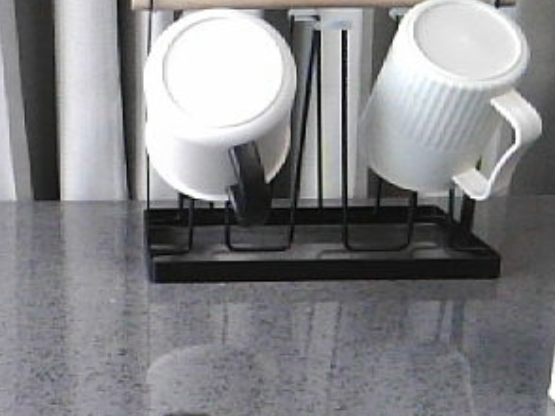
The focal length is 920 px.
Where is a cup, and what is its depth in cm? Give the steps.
Location: (444, 95)
Opposite edges: (422, 189), (498, 12)
Size in pixels = √((498 - 422)² + (189 - 12)²) = 193 px
True size ≈ 11.2 cm
Depth = focal length × true size / size in pixels = 920 × 11.2 / 193 = 53.4 cm
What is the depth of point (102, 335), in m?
0.496
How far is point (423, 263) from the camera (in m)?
0.581
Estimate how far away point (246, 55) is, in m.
0.516
